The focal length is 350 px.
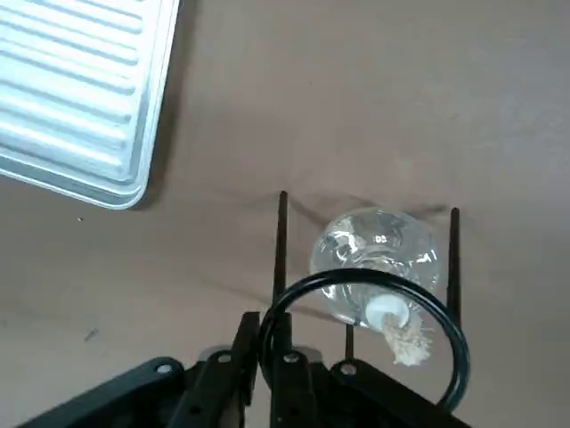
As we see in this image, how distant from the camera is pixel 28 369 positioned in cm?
33.1

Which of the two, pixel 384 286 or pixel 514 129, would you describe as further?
pixel 514 129

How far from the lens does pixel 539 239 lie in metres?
0.236

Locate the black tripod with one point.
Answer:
[361,330]

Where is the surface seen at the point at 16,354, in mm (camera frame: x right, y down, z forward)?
(-258, 130, 328)

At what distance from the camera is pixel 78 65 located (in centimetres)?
24.1

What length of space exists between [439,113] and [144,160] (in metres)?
0.204

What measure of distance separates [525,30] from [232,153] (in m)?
0.196

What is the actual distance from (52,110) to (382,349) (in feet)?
1.023

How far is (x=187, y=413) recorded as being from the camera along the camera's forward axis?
77 mm

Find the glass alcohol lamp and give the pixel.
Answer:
(376, 259)

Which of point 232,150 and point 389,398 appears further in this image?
point 232,150

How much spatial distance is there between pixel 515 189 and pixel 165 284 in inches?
10.61

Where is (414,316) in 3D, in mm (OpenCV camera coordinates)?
(58, 44, 156)

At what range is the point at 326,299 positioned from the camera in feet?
0.876

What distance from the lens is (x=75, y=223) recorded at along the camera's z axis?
0.917 feet

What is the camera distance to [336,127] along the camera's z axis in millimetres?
233

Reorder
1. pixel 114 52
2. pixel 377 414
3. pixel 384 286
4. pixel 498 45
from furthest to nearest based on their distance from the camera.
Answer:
pixel 114 52
pixel 498 45
pixel 384 286
pixel 377 414

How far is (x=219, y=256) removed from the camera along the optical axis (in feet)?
0.889
